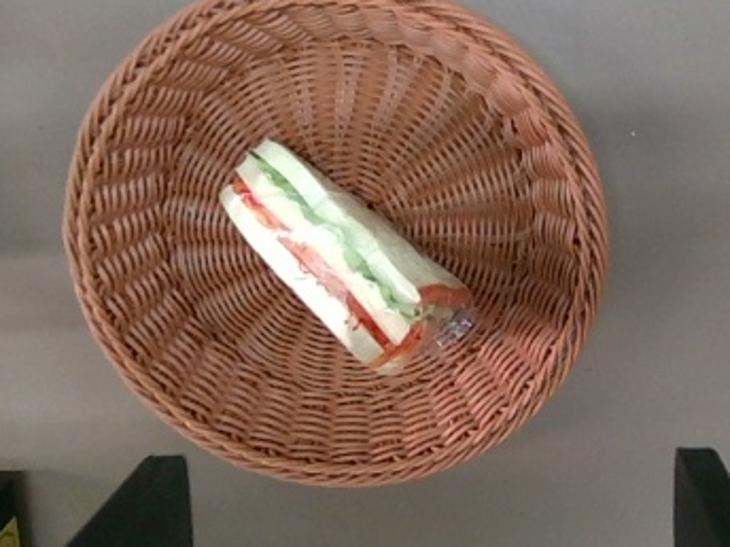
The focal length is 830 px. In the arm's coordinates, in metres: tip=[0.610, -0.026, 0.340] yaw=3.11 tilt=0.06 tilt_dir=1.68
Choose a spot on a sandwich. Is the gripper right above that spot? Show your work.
Sandwich: pixel (380, 297)
Where the gripper would land: (459, 128)
Gap right in the picture ≈ -0.037 m
Gap up in the picture ≈ -0.062 m
Picture right, in the arm's axes = (cos(yaw), sin(yaw)) = (cos(3.11), sin(3.11)) = (-1.000, 0.032)
Picture up, in the arm's axes = (-sin(yaw), cos(yaw)) = (-0.032, -1.000)
Move = gap right × picture right + gap up × picture up = -0.037 × (-1.000, 0.032) + (-0.062) × (-0.032, -1.000) = (0.039, 0.061) m
Goal = tip + move = (0.610, -0.026) + (0.039, 0.061) = (0.649, 0.035) m
Distance to move = √(0.039² + 0.061²) = 0.072 m
Lined up (within 0.02 m)? 0.072 ≥ 0.02, so no
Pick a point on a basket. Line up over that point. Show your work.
Basket: pixel (400, 92)
Where the gripper would land: (459, 128)
Gap right in the picture ≈ -0.034 m
Gap up in the picture ≈ 0.022 m
Picture right, in the arm's axes = (cos(yaw), sin(yaw)) = (cos(3.11), sin(3.11)) = (-1.000, 0.032)
Picture up, in the arm's axes = (-sin(yaw), cos(yaw)) = (-0.032, -1.000)
Move = gap right × picture right + gap up × picture up = -0.034 × (-1.000, 0.032) + 0.022 × (-0.032, -1.000) = (0.033, -0.023) m
Goal = tip + move = (0.610, -0.026) + (0.033, -0.023) = (0.643, -0.049) m
Distance to move = √(0.033² + (-0.023)²) = 0.040 m
Lined up already (within 0.02 m)? 0.040 ≥ 0.02, so no
